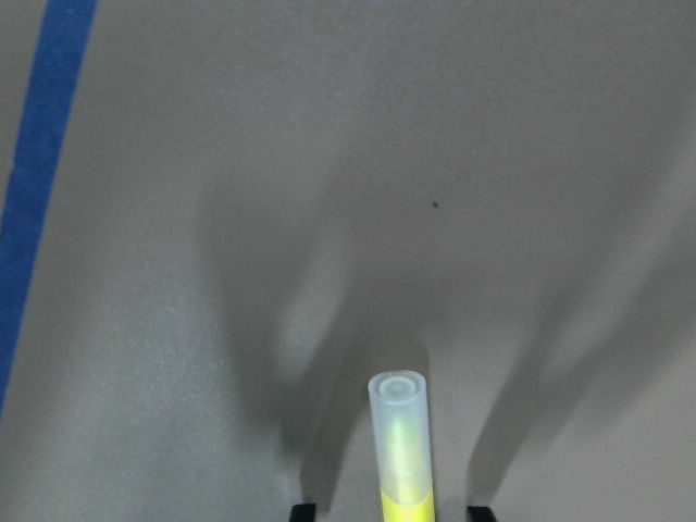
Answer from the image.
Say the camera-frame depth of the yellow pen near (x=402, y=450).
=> 13.6 cm.
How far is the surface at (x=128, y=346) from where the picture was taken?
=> 13.6 cm.
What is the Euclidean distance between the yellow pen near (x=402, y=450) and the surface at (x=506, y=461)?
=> 3.9 cm.
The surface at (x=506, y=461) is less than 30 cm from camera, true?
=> Yep.
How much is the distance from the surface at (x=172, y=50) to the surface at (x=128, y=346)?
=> 7.7 cm.
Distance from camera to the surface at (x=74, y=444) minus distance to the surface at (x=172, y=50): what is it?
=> 3.5 cm.
